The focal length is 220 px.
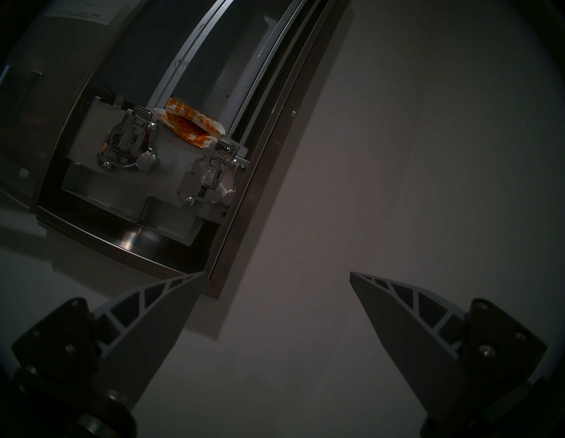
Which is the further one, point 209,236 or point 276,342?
point 276,342

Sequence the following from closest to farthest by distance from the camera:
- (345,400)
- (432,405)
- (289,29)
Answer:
(432,405)
(289,29)
(345,400)

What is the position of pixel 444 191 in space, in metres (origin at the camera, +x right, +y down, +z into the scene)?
(0.341, -0.052, 0.404)

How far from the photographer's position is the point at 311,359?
0.385 meters

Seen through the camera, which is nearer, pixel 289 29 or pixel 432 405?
pixel 432 405

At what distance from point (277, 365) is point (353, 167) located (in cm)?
39.4

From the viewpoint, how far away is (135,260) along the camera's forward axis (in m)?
0.271

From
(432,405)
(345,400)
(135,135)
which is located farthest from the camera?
(345,400)

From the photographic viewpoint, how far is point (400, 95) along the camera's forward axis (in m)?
0.408

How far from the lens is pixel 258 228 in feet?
1.173

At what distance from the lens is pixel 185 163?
0.954 feet

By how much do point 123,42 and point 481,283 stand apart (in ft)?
2.913

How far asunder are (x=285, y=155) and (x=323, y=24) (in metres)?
0.233

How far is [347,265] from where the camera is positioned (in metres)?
0.393

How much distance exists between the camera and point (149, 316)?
67mm

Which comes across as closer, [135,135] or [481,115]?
[135,135]

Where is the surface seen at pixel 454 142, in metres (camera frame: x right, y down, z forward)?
(0.378, -0.160, 0.403)

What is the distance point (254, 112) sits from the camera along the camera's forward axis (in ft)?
1.050

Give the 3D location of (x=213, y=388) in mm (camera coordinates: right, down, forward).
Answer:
(-119, 314, 349)

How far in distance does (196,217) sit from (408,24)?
2.157 ft

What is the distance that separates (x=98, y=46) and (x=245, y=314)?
505mm

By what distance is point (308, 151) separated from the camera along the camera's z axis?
371 mm

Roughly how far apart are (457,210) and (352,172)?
26.0 centimetres
